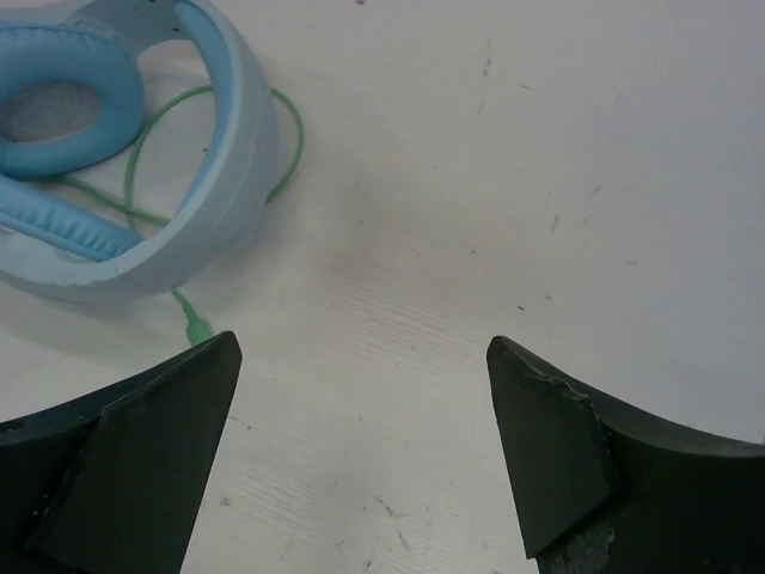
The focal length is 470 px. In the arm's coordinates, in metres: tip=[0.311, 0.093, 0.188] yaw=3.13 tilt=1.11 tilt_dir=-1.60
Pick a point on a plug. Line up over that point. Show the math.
Plug: pixel (194, 324)
Spot straight below the gripper: (360, 373)
Error right in the picture ≈ -0.113 m
Error up in the picture ≈ 0.031 m
Picture right, in the arm's axes = (cos(yaw), sin(yaw)) = (cos(3.13), sin(3.13)) = (-1.000, 0.012)
Picture up, in the arm's axes = (-sin(yaw), cos(yaw)) = (-0.012, -1.000)
Move = error right * picture right + error up * picture up = -0.113 * (-1.000, 0.012) + 0.031 * (-0.012, -1.000) = (0.113, -0.032) m
Goal = tip + move = (0.311, 0.093) + (0.113, -0.032) = (0.424, 0.061) m
Length of the move = sqrt(0.113^2 + (-0.032)^2) = 0.117 m
Lined up before the move (within 0.02 m)? 0.117 >= 0.02, so no
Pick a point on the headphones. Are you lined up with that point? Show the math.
Headphones: pixel (117, 123)
Spot straight below the gripper: (360, 373)
Error right in the picture ≈ -0.166 m
Error up in the picture ≈ 0.160 m
Picture right, in the arm's axes = (cos(yaw), sin(yaw)) = (cos(3.13), sin(3.13)) = (-1.000, 0.012)
Picture up, in the arm's axes = (-sin(yaw), cos(yaw)) = (-0.012, -1.000)
Move = error right * picture right + error up * picture up = -0.166 * (-1.000, 0.012) + 0.160 * (-0.012, -1.000) = (0.164, -0.162) m
Goal = tip + move = (0.311, 0.093) + (0.164, -0.162) = (0.475, -0.069) m
Length of the move = sqrt(0.164^2 + (-0.162)^2) = 0.231 m
Lined up (within 0.02 m)? 0.231 >= 0.02, so no
